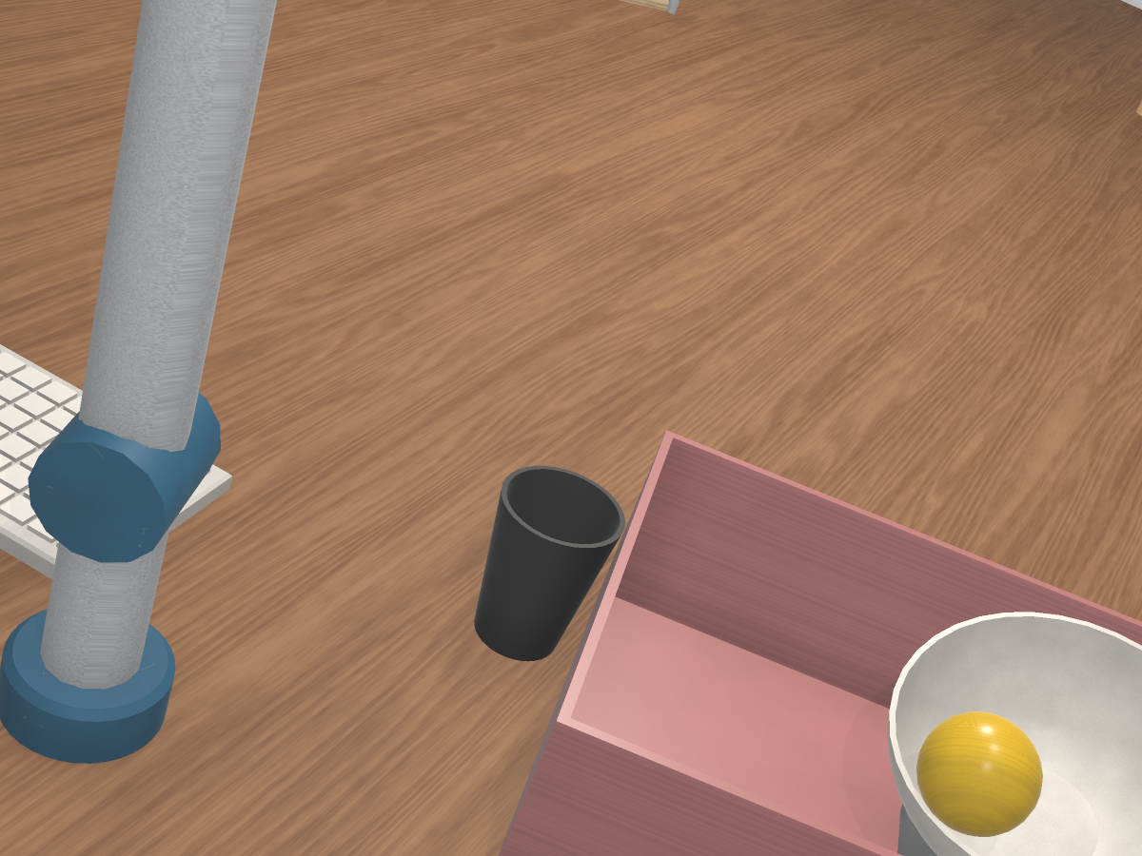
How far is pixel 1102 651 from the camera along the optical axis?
2.658 feet

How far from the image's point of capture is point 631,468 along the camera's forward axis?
41.51 inches

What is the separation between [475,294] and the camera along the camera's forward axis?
3.901 feet

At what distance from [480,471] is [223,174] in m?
0.447

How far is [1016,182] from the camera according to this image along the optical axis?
182.1cm

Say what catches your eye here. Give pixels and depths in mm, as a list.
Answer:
- ball (979, 774): 694 mm

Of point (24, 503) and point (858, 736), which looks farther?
point (858, 736)

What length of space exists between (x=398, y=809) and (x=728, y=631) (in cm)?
25.7

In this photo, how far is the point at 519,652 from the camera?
2.801ft

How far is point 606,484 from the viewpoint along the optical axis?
40.50 inches

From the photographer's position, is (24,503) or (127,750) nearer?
(127,750)

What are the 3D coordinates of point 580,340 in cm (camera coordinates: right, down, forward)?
(0.8, -6.7, 118.1)

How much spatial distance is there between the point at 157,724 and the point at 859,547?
39.1cm

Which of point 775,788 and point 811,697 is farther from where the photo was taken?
point 811,697

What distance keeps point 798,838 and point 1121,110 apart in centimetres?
184.9

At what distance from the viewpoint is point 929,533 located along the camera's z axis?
43.50 inches

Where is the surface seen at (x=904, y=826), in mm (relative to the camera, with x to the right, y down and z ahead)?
(176, 210, 819)

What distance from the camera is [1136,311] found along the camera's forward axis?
159.4 cm
